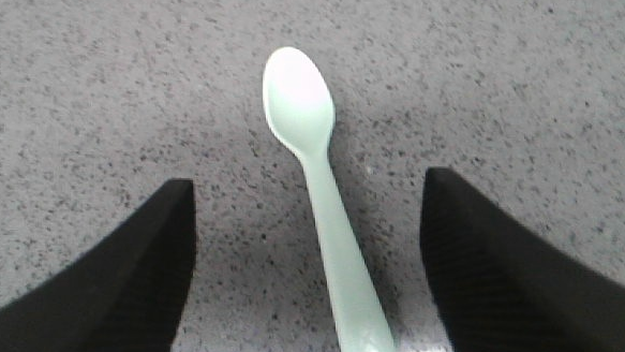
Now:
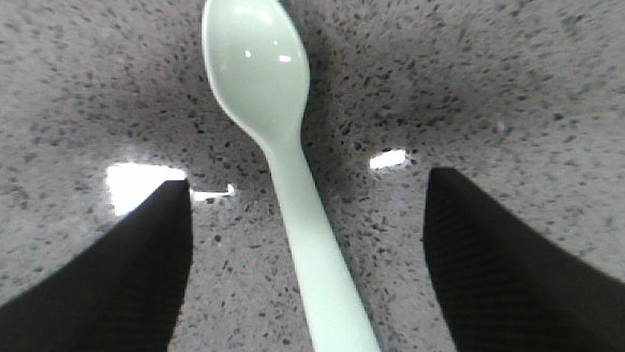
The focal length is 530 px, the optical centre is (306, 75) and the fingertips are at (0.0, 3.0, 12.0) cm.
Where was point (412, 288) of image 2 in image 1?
[416, 287]
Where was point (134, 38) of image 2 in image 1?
[217, 91]
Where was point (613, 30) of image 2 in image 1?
[552, 94]
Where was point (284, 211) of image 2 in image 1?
[315, 209]
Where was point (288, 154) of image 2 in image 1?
[319, 165]
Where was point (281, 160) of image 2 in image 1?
[314, 169]
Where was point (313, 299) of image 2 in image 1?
[334, 279]
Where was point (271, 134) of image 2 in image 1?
[307, 151]
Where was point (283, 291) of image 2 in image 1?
[312, 284]
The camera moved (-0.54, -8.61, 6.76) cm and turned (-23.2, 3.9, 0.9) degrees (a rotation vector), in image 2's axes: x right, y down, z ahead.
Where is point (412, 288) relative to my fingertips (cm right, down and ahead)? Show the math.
Same point in image 1: (416, 287)
Lens distortion: small
Without the rotation = (416, 287) rotated by (23.2, -3.9, -0.9) degrees = (373, 60)
Shift in y = 60 - 288 = -228 px
Pixels from centre = 60 - 75 = -15 px
Depth = (focal length * move down - pixels from centre * move ahead) / shift = (530 * (-8.61) - (-15) * 6.76) / (-228) = (-4563.3 - (-101.4)) / (-228) = -4461.9 / (-228) = 19.6 cm
Right of the camera = (x - centre x) * depth / focal length = (412 - 306) * 19.6 / 530 = 3.9 cm
Down from the camera = (y - centre y) * depth / focal length = (288 - 75) * 19.6 / 530 = 7.9 cm
From the fingertips = (right, down, depth) - fingertips = (3.9, 7.9, 19.6) - (0.0, 3.0, 12.0) = (3.9, 4.9, 7.6) cm
Is that point where the fingertips would close? no
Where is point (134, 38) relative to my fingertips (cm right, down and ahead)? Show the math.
Same point in image 1: (217, 91)
Lens distortion: small
Without the rotation = (217, 91) rotated by (23.2, -3.9, -0.9) degrees = (169, -133)
Shift in y = -133 - 38 = -171 px
Pixels from centre = -133 - 75 = -208 px
Depth = (focal length * move down - pixels from centre * move ahead) / shift = (530 * (-8.61) - (-208) * 6.76) / (-171) = (-4563.3 - (-1406.08)) / (-171) = -3157.22 / (-171) = 18.5 cm
Right of the camera = (x - centre x) * depth / focal length = (134 - 306) * 18.5 / 530 = -6.0 cm
Down from the camera = (y - centre y) * depth / focal length = (38 - 75) * 18.5 / 530 = -1.3 cm
From the fingertips = (right, down, depth) - fingertips = (-6.0, -1.3, 18.5) - (0.0, 3.0, 12.0) = (-6.0, -4.3, 6.5) cm
Is that point where the fingertips would close? no
